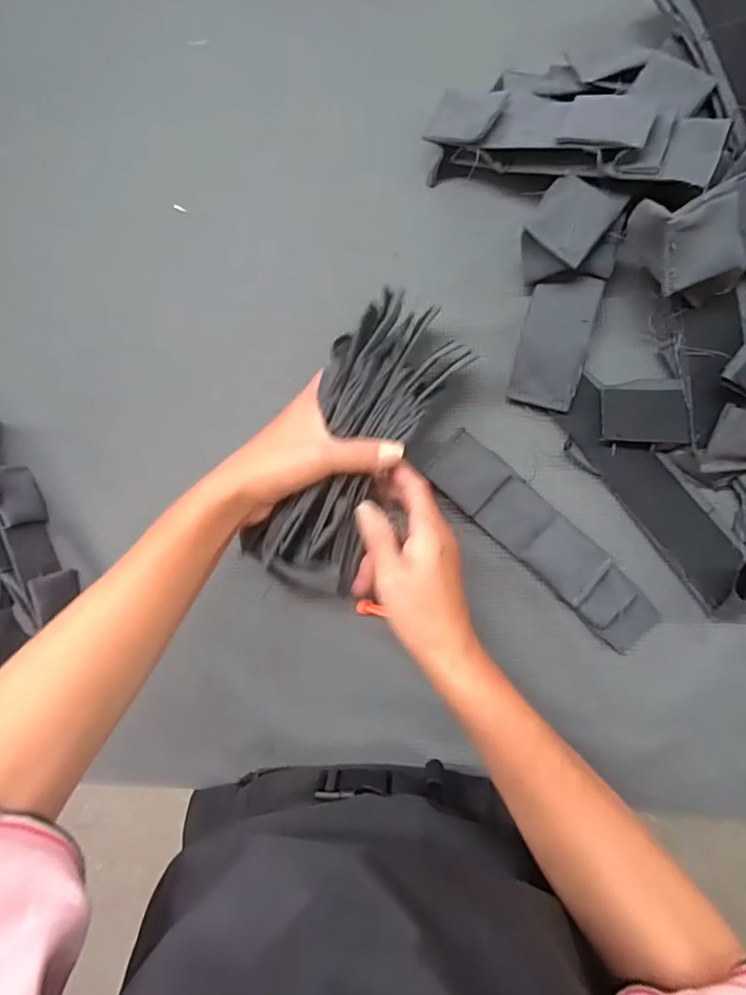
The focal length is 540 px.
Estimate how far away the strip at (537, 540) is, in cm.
40.3
